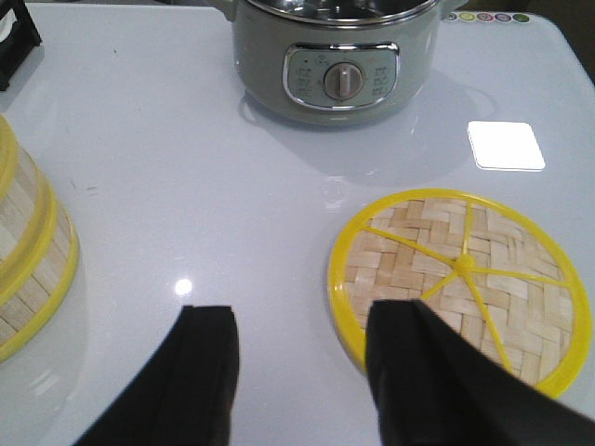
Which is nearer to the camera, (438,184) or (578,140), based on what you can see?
(438,184)

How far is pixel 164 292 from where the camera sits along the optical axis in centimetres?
41.5

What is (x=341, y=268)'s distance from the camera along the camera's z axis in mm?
404

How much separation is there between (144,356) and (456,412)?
34.8 centimetres

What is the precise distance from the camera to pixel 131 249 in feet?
1.46

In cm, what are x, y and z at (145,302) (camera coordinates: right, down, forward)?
(-13.2, 8.0, 40.8)

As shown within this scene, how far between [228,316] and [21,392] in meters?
0.35

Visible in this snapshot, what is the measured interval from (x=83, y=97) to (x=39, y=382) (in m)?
0.37

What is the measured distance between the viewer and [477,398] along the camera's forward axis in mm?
70

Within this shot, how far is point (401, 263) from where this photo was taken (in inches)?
15.59

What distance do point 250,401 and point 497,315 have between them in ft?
0.68

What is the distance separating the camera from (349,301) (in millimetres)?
384

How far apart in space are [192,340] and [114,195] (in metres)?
0.43

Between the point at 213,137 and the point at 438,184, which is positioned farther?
the point at 213,137

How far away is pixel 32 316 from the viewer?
0.38 m

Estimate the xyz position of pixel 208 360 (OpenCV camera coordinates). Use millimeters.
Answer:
(-16, 27, 84)

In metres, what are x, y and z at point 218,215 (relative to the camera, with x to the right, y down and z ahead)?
(-0.079, 0.003, 0.472)

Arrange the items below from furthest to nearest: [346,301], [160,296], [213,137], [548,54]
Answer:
[548,54] > [213,137] > [160,296] > [346,301]

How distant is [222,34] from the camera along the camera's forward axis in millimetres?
690

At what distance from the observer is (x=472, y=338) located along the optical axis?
1.164 ft

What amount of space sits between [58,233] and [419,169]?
371 mm

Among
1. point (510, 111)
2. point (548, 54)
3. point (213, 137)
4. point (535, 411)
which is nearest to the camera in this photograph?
point (535, 411)

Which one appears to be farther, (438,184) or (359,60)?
(438,184)
